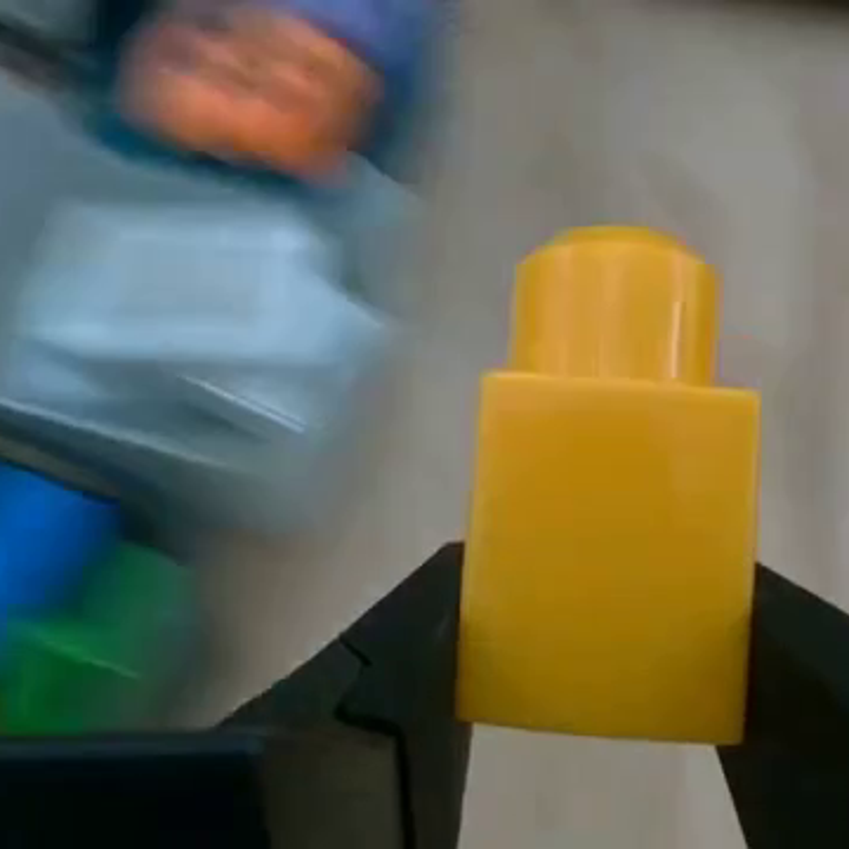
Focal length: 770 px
width of the small yellow plastic brick at x=609, y=541 = 3.1 cm
the small yellow plastic brick at x=609, y=541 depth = 8.4 cm
the small yellow plastic brick at x=609, y=541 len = 6.0 cm
